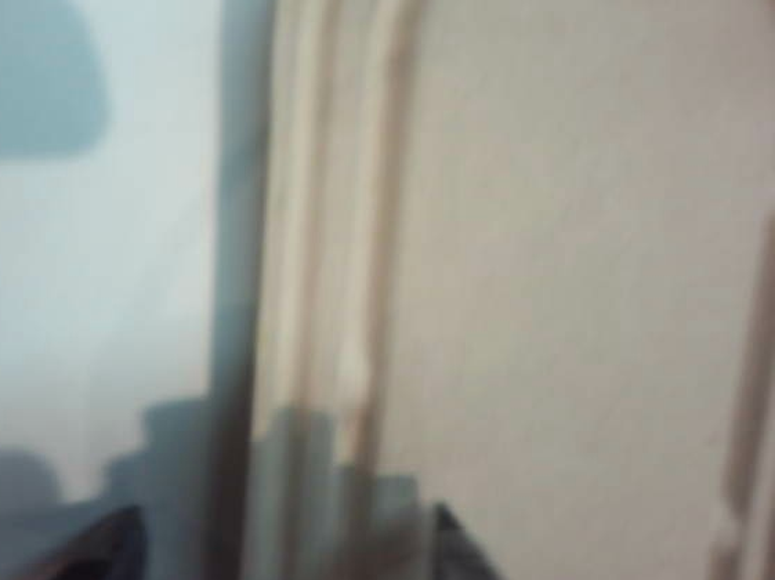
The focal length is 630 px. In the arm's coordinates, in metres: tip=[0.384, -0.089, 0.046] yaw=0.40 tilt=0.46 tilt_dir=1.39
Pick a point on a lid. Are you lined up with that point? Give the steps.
Lid: at (554, 263)
Where the gripper would land: (273, 499)
Gap right in the picture ≈ 0.052 m
Gap up in the picture ≈ 0.039 m
Picture right, in the arm's axes = (cos(yaw), sin(yaw)) = (cos(0.40), sin(0.40)) = (0.921, 0.389)
Picture up, in the arm's axes = (-sin(yaw), cos(yaw)) = (-0.389, 0.921)
Move = gap right × picture right + gap up × picture up = 0.052 × (0.921, 0.389) + 0.039 × (-0.389, 0.921) = (0.033, 0.056) m
New position = tip + move = (0.384, -0.089) + (0.033, 0.056) = (0.417, -0.033) m
Length of the move = √(0.033² + 0.056²) = 0.065 m
Lined up (within 0.02 m)? 0.065 ≥ 0.02, so no
